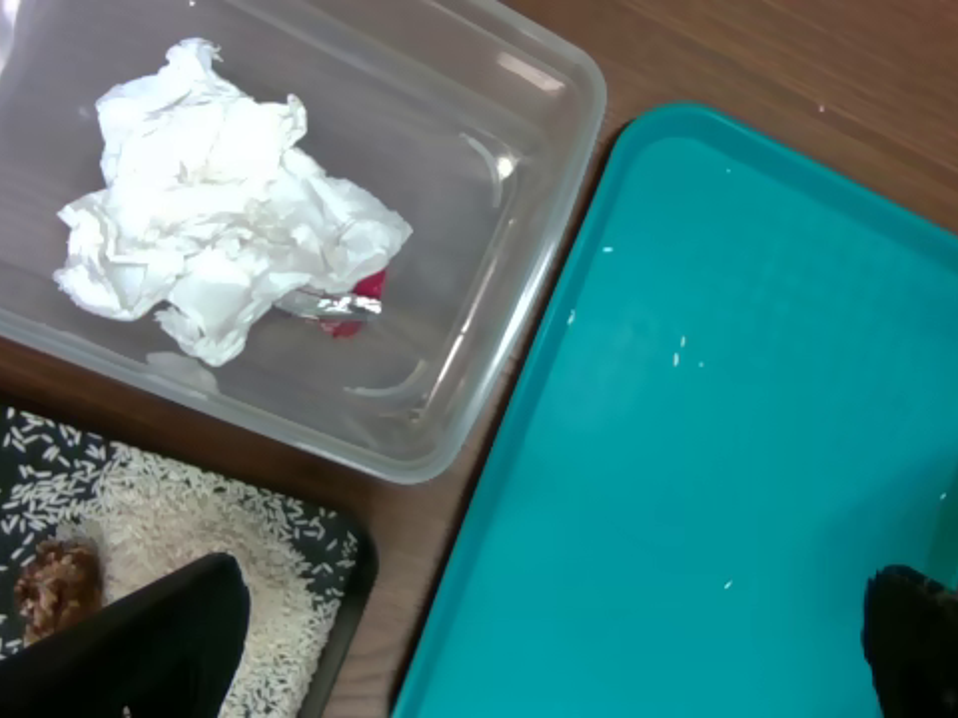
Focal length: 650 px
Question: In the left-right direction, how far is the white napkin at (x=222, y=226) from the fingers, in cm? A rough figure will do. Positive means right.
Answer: -14

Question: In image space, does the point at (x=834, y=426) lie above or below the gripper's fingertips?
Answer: above

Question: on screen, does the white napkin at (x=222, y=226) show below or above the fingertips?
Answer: above

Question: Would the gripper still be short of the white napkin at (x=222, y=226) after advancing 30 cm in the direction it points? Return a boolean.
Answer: false

